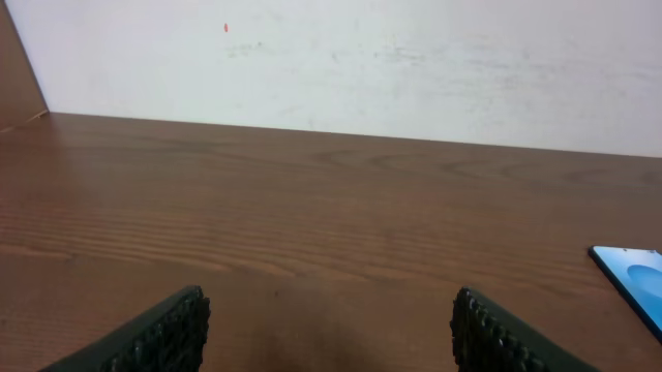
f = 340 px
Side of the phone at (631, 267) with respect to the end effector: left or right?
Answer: Right.
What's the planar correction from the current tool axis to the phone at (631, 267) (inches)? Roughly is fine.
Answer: Right by 12 in, down by 6 in.
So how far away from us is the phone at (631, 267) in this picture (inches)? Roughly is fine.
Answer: 14 in.
